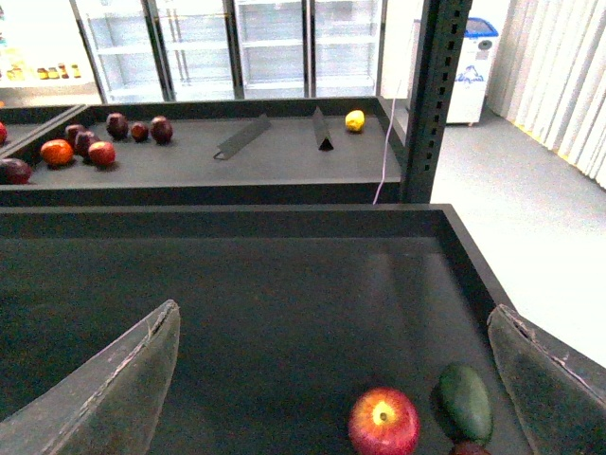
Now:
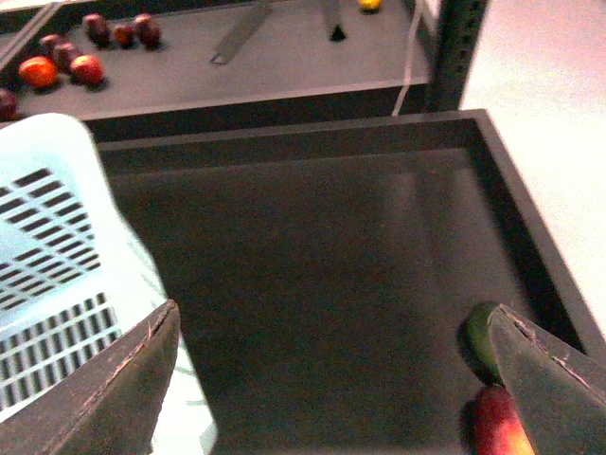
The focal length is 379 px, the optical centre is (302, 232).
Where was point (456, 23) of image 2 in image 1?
[423, 129]
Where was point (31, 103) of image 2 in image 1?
[43, 176]
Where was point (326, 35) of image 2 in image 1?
[316, 145]
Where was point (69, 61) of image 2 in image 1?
[88, 144]
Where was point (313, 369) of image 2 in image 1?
[284, 422]
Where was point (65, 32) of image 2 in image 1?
[88, 126]
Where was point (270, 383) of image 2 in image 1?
[238, 435]
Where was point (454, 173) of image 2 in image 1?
[424, 257]
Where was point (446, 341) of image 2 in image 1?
[419, 402]
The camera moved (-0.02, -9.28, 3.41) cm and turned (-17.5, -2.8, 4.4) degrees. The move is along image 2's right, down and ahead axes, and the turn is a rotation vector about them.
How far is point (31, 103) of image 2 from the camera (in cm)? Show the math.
In image 1: (43, 176)
Lens distortion: small
With the camera's turn undone = (43, 176) rotated by (17.5, 2.8, -4.4) degrees = (40, 74)
Shift in y = 74 − 103 = -29 px
Pixels from centre = 74 − 232 = -158 px
Depth = (focal length × move down − pixels from centre × move ahead) / shift = (379 × (-9.28) − (-158) × 3.41) / (-29) = (-3517.12 − (-538.78)) / (-29) = -2978.34 / (-29) = 102.7 cm
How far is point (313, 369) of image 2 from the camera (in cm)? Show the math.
In image 1: (284, 422)
Lens distortion: small
With the camera's turn undone = (284, 422) rotated by (17.5, 2.8, -4.4) degrees = (313, 293)
Shift in y = 293 − 369 = -76 px
Pixels from centre = 293 − 232 = 61 px
Depth = (focal length × move down − pixels from centre × move ahead) / shift = (379 × (-9.28) − 61 × 3.41) / (-76) = (-3517.12 − 208.01) / (-76) = -3725.13 / (-76) = 49.0 cm
